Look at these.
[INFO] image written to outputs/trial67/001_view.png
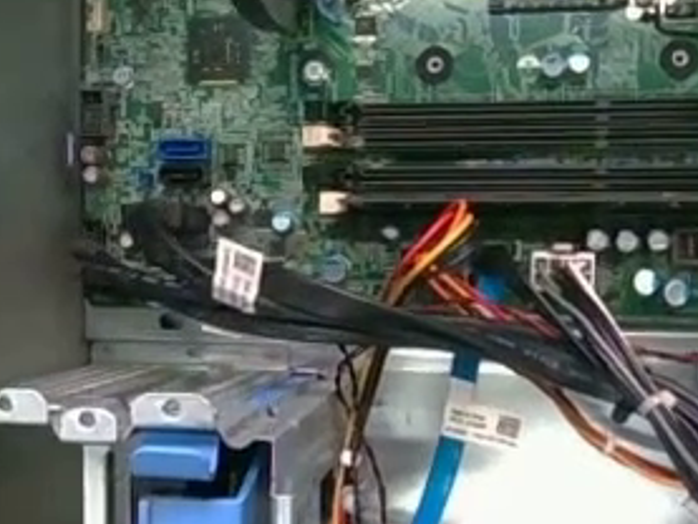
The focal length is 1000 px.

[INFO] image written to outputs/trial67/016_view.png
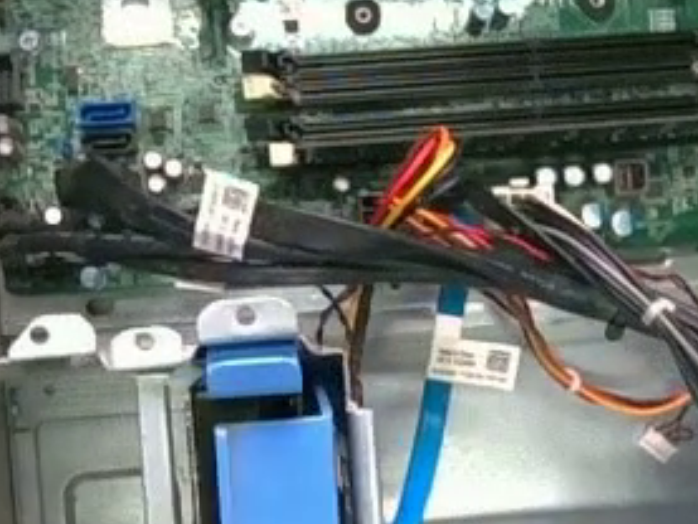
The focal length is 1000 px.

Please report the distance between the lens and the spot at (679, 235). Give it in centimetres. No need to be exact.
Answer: 33 centimeters
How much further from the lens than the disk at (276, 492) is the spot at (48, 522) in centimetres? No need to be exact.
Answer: 14 centimeters
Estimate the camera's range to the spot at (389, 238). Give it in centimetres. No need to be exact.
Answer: 25 centimeters
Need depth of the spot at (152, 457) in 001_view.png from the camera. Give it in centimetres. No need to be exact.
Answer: 19 centimeters
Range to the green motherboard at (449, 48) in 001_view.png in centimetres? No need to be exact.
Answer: 33 centimeters
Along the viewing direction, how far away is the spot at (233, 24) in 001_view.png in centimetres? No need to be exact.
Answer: 34 centimeters
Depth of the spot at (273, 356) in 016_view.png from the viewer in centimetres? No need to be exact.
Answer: 17 centimeters
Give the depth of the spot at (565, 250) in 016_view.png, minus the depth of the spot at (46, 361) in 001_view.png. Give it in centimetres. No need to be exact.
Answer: -4 centimeters
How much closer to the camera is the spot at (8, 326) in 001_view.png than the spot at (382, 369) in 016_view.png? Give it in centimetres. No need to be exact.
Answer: 5 centimeters
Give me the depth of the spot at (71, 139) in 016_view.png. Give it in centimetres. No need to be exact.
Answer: 31 centimeters
